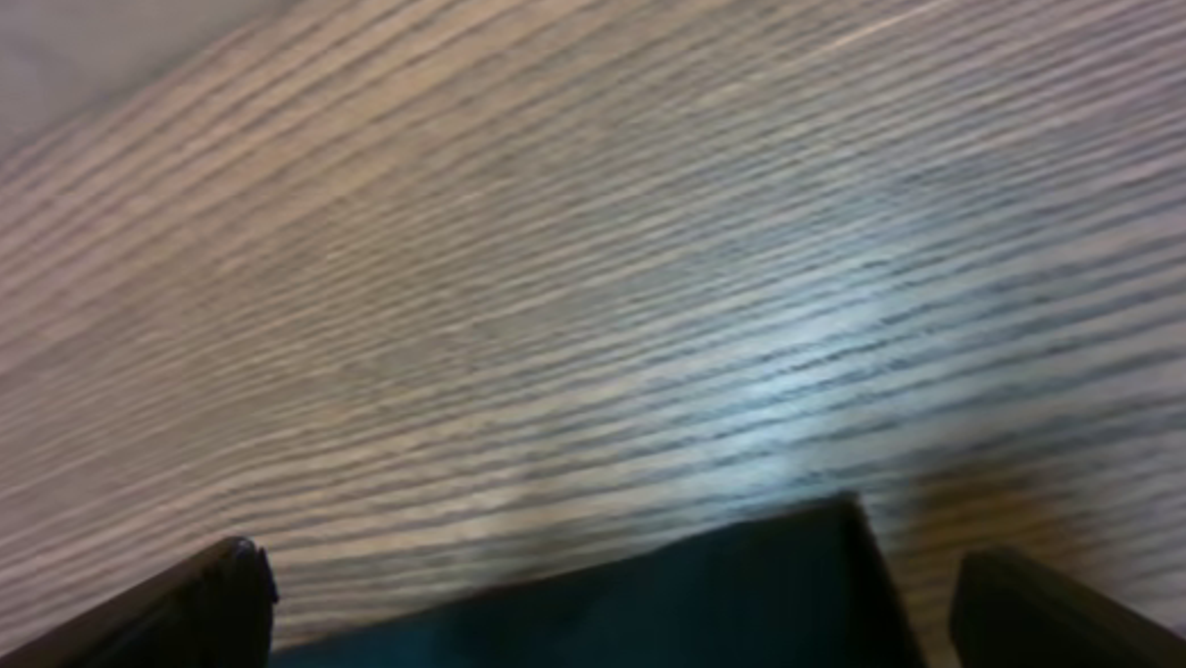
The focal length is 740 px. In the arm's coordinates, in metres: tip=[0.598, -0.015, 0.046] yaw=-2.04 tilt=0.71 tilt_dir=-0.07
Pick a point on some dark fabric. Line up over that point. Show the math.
Dark fabric: pixel (737, 628)
Going straight down, the gripper lands at: (691, 546)
Gap right in the picture: about 0.009 m
Gap up in the picture: about -0.015 m
Picture right, in the arm's axes = (cos(yaw), sin(yaw)) = (cos(-2.04), sin(-2.04)) = (-0.452, -0.892)
Picture up, in the arm's axes = (-sin(yaw), cos(yaw)) = (0.892, -0.452)
Move = gap right * picture right + gap up * picture up = 0.009 * (-0.452, -0.892) + (-0.015) * (0.892, -0.452) = (-0.017, -0.001) m
New position = tip + move = (0.598, -0.015) + (-0.017, -0.001) = (0.581, -0.016) m
Length of the move = sqrt((-0.017)^2 + (-0.001)^2) = 0.017 m
Lined up already (within 0.02 m)? 0.017 < 0.02, so yes
